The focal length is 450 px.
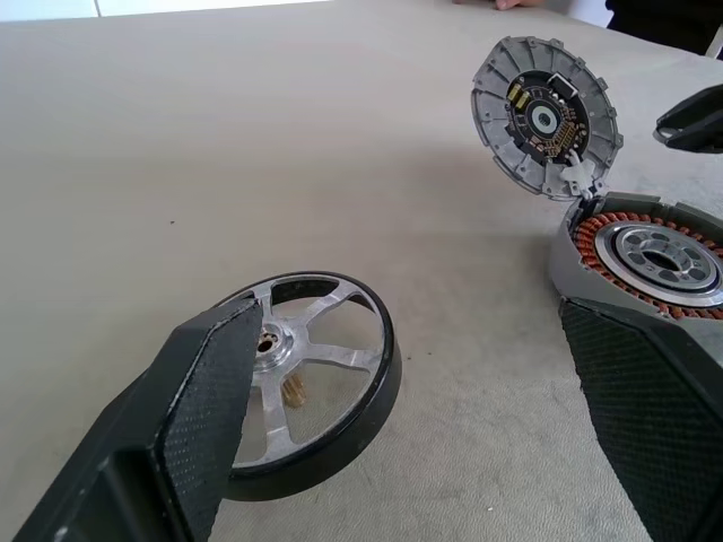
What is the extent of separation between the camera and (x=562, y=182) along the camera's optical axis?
0.21 meters

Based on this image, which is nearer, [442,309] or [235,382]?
[235,382]

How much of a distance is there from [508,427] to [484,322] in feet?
0.15

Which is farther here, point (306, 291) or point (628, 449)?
point (306, 291)

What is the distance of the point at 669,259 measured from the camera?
192 millimetres

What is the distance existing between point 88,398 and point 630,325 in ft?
0.52

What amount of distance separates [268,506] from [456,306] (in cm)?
10.5

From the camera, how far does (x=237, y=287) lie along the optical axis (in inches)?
7.36

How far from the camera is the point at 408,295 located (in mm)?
190

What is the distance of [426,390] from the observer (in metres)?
0.16

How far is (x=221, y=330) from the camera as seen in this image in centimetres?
7.8

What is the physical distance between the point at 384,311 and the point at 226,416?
0.07 metres

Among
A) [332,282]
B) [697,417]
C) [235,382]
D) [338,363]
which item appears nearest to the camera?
[697,417]

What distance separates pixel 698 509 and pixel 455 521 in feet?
0.25

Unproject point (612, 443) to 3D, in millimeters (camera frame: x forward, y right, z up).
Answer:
(81, 46, -31)

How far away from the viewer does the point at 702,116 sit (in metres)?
0.19

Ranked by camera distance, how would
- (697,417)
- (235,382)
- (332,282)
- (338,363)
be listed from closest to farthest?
(697,417) < (235,382) < (338,363) < (332,282)

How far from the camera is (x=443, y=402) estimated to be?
154mm

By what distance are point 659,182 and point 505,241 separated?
13.3cm

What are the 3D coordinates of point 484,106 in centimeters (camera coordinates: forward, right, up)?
(22.2, 6.1, 8.6)

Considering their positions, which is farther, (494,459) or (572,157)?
(572,157)

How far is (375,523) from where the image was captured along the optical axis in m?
0.12

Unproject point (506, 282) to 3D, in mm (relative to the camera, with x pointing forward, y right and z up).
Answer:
(199, 64, -3)
